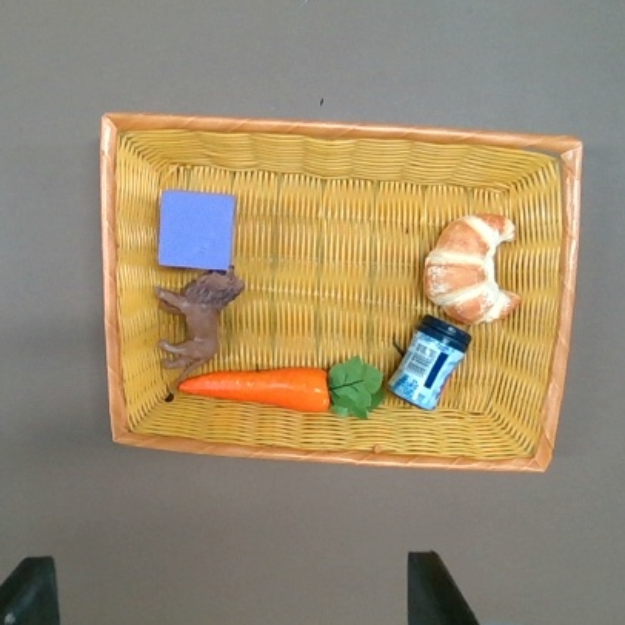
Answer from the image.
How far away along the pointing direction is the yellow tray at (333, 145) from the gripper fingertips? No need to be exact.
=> approx. 34 centimeters
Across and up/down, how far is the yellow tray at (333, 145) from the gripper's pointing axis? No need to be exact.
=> 6 centimeters right, then 18 centimeters up
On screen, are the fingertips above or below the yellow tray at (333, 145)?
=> below
